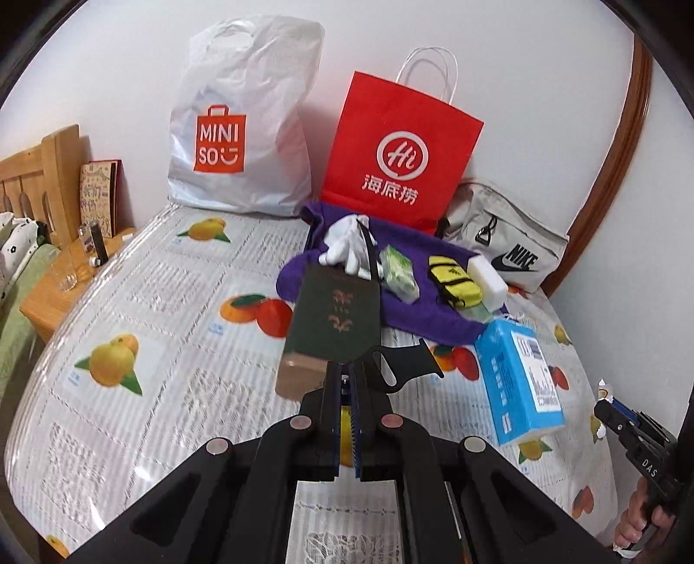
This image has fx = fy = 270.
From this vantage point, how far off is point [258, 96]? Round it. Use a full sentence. Point [258, 96] has a depth from the camera of 0.26 meters.
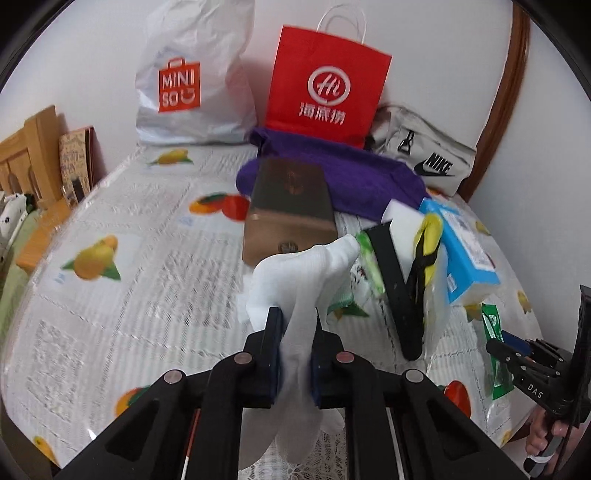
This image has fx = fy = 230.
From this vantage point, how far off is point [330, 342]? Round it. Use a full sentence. Point [330, 342] has a depth from the camera of 0.09 meters.
